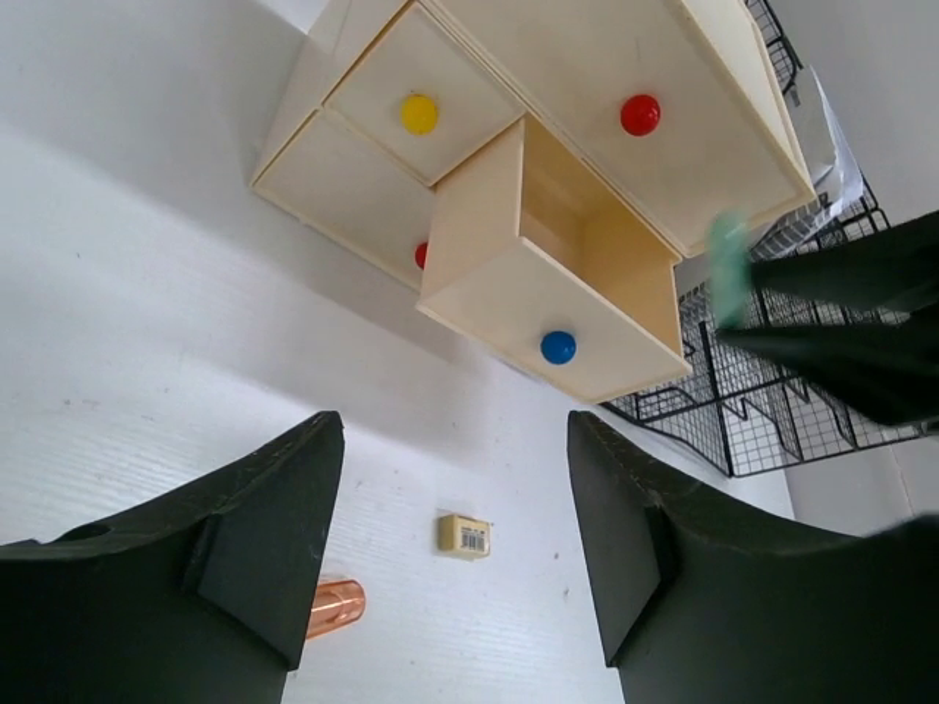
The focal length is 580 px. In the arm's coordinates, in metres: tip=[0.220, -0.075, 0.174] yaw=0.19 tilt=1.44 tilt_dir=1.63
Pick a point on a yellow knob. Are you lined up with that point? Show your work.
Yellow knob: at (418, 110)
Going straight down, the gripper lands at: (195, 531)
Offset right in the image ≈ 0.021 m
Offset up in the image ≈ 0.188 m
Image right, in the arm's axes = (cos(yaw), sin(yaw)) = (cos(0.19), sin(0.19)) = (0.982, 0.189)
Image up, in the arm's axes = (-sin(yaw), cos(yaw)) = (-0.189, 0.982)
Move = offset right × image right + offset up × image up = 0.021 × (0.982, 0.189) + 0.188 × (-0.189, 0.982) = (-0.015, 0.189) m
Target = tip + move = (0.220, -0.075) + (-0.015, 0.189) = (0.205, 0.114) m
Distance to move = √((-0.015)² + 0.189²) = 0.190 m
Lined up (within 0.02 m)? 0.190 ≥ 0.02, so no
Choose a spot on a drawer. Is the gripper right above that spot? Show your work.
Drawer: at (536, 255)
Going straight down, the gripper lands at: (195, 531)
Offset right in the image ≈ 0.068 m
Offset up in the image ≈ 0.105 m
Image right, in the arm's axes = (cos(yaw), sin(yaw)) = (cos(0.19), sin(0.19)) = (0.982, 0.189)
Image up, in the arm's axes = (-sin(yaw), cos(yaw)) = (-0.189, 0.982)
Move = offset right × image right + offset up × image up = 0.068 × (0.982, 0.189) + 0.105 × (-0.189, 0.982) = (0.047, 0.116) m
Target = tip + move = (0.220, -0.075) + (0.047, 0.116) = (0.267, 0.041) m
Distance to move = √(0.047² + 0.116²) = 0.125 m
Lined up (within 0.02 m)? 0.125 ≥ 0.02, so no
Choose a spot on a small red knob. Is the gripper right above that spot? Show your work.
Small red knob: at (640, 113)
Going straight down, the gripper lands at: (195, 531)
Offset right in the image ≈ 0.095 m
Offset up in the image ≈ 0.178 m
Image right, in the arm's axes = (cos(yaw), sin(yaw)) = (cos(0.19), sin(0.19)) = (0.982, 0.189)
Image up, in the arm's axes = (-sin(yaw), cos(yaw)) = (-0.189, 0.982)
Move = offset right × image right + offset up × image up = 0.095 × (0.982, 0.189) + 0.178 × (-0.189, 0.982) = (0.060, 0.193) m
Target = tip + move = (0.220, -0.075) + (0.060, 0.193) = (0.280, 0.118) m
Distance to move = √(0.060² + 0.193²) = 0.202 m
Lined up (within 0.02 m)? 0.202 ≥ 0.02, so no
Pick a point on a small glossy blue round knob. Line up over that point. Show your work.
Small glossy blue round knob: at (559, 345)
Going straight down, the gripper lands at: (195, 531)
Offset right in the image ≈ 0.124 m
Offset up in the image ≈ 0.095 m
Image right, in the arm's axes = (cos(yaw), sin(yaw)) = (cos(0.19), sin(0.19)) = (0.982, 0.189)
Image up, in the arm's axes = (-sin(yaw), cos(yaw)) = (-0.189, 0.982)
Move = offset right × image right + offset up × image up = 0.124 × (0.982, 0.189) + 0.095 × (-0.189, 0.982) = (0.104, 0.117) m
Target = tip + move = (0.220, -0.075) + (0.104, 0.117) = (0.324, 0.042) m
Distance to move = √(0.104² + 0.117²) = 0.157 m
Lined up already (within 0.02 m)? 0.157 ≥ 0.02, so no
